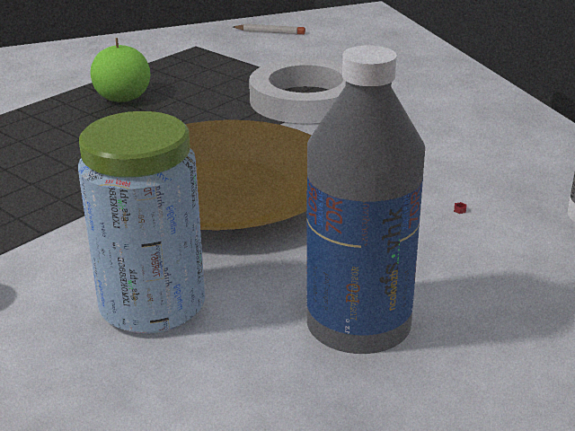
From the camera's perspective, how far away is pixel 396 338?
0.556 m

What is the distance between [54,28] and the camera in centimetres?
134.0

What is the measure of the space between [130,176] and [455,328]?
0.233 meters

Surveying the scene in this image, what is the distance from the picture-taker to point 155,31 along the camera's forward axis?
1099 mm

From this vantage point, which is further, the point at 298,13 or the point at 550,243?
the point at 298,13

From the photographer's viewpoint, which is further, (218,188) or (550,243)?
(218,188)

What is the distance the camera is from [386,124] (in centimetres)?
48.9

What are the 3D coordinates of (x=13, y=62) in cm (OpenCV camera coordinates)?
(-31.6, -17.7, 100.9)

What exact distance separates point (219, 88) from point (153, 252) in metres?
0.427

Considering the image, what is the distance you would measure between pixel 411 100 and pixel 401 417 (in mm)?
468

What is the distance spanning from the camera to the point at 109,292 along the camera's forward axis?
1.826ft

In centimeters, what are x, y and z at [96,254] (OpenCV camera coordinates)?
(-12.0, 2.5, 54.9)

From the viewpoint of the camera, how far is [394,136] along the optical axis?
0.491 metres

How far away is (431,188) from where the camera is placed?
2.428 feet

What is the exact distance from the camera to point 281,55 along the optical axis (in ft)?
3.353

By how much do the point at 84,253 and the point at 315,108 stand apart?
292 mm

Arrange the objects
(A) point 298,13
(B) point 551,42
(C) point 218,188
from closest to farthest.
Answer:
(C) point 218,188, (A) point 298,13, (B) point 551,42
